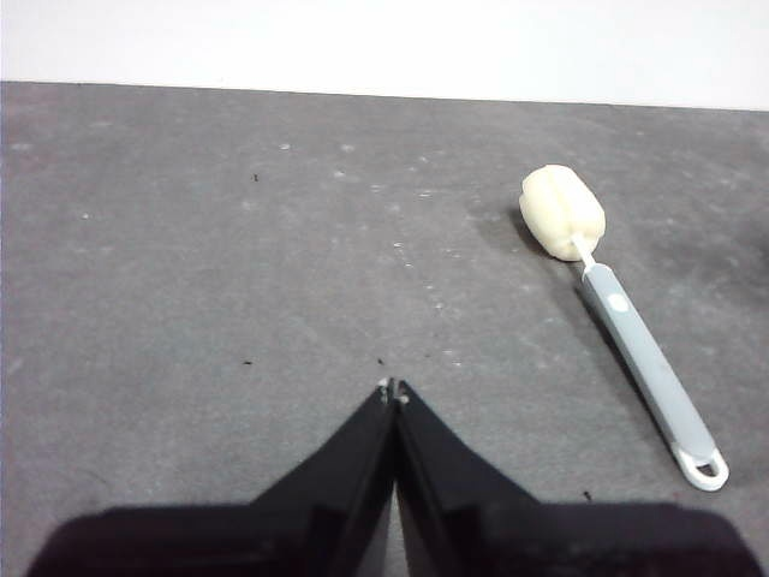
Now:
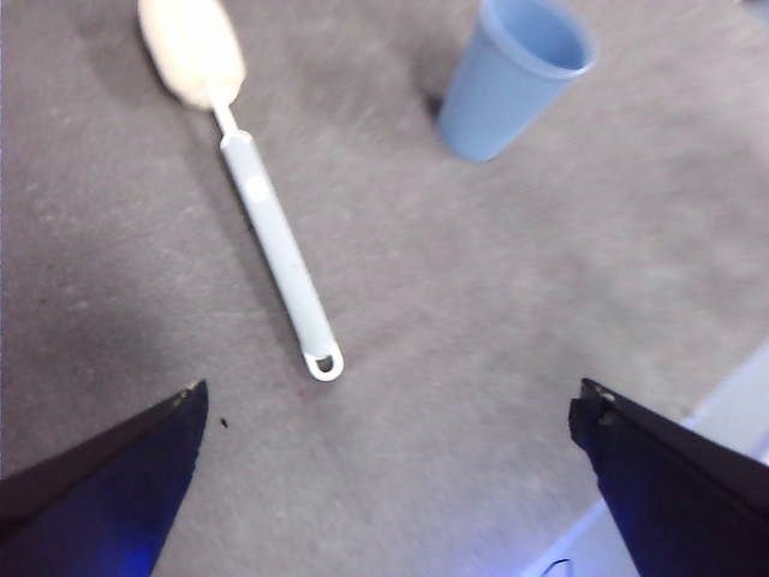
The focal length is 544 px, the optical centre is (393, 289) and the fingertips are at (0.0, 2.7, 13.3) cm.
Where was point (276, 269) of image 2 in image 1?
[640, 367]
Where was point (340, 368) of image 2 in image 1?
[725, 477]
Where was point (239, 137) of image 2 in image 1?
[600, 265]
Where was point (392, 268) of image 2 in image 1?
out of view
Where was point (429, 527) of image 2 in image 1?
out of view
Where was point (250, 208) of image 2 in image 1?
[610, 316]
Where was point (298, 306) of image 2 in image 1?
[667, 401]
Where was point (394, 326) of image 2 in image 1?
out of view
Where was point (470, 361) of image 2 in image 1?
out of view
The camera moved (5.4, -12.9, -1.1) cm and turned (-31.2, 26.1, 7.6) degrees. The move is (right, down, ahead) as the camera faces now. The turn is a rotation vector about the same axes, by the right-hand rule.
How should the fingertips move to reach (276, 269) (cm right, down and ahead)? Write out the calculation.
Same point in image 1: (640, 367)
Lens distortion: small
With the camera's turn undone = (640, 367) rotated by (31.2, -26.1, -7.6) degrees = (368, 43)
Disparity in y = 43 - 269 = -226 px
Pixels from centre = 43 - 289 = -246 px
Depth = (focal length * move down - pixels from centre * move ahead) / disparity = (544 * (-12.9) - (-246) * (-1.1)) / (-226) = (-7017.6 - 270.6) / (-226) = -7288.2 / (-226) = 32.2 cm
Right of the camera = (x - centre x) * depth / focal length = (276 - 393) * 32.2 / 544 = -6.9 cm
Down from the camera = (y - centre y) * depth / focal length = (269 - 289) * 32.2 / 544 = -1.2 cm
Offset = (right, down, depth) - fingertips = (-6.9, -1.2, 32.2) - (0.0, 2.7, 13.3) = (-6.9, -3.9, 18.9) cm
Between the fingers? no
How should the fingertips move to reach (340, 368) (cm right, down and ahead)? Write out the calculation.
Same point in image 1: (725, 477)
Lens distortion: small
With the camera's turn undone = (725, 477) rotated by (31.2, -26.1, -7.6) degrees = (437, 140)
Disparity in y = 140 - 368 = -228 px
Pixels from centre = 140 - 289 = -149 px
Depth = (focal length * move down - pixels from centre * move ahead) / disparity = (544 * (-12.9) - (-149) * (-1.1)) / (-228) = (-7017.6 - 163.9) / (-228) = -7181.5 / (-228) = 31.5 cm
Right of the camera = (x - centre x) * depth / focal length = (340 - 393) * 31.5 / 544 = -3.1 cm
Down from the camera = (y - centre y) * depth / focal length = (368 - 289) * 31.5 / 544 = 4.6 cm
Offset = (right, down, depth) - fingertips = (-3.1, 4.6, 31.5) - (0.0, 2.7, 13.3) = (-3.1, 1.9, 18.2) cm
Between the fingers? no
